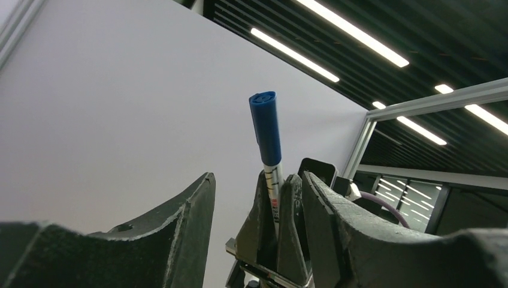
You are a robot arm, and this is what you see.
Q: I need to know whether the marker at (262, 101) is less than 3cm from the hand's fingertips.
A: No
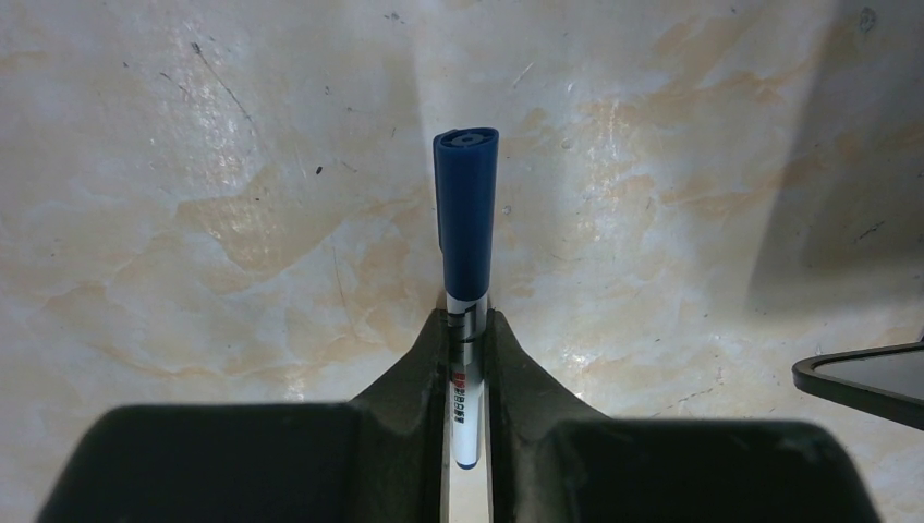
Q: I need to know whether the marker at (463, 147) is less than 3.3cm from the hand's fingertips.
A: No
